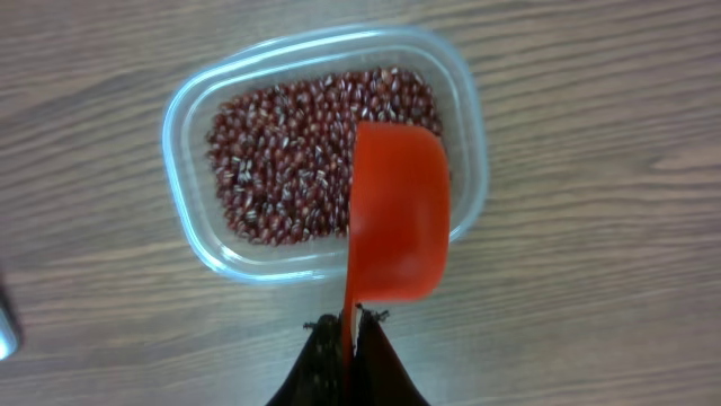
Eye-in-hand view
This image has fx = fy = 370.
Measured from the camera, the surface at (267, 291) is twenty-seven centimetres away.
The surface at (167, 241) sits twenty-six centimetres from the camera.
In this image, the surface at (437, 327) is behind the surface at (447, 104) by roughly eight centimetres.
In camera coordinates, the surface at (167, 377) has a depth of twenty-eight centimetres.
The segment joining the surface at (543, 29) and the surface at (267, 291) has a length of twenty-six centimetres.
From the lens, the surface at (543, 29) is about twenty-four centimetres away.
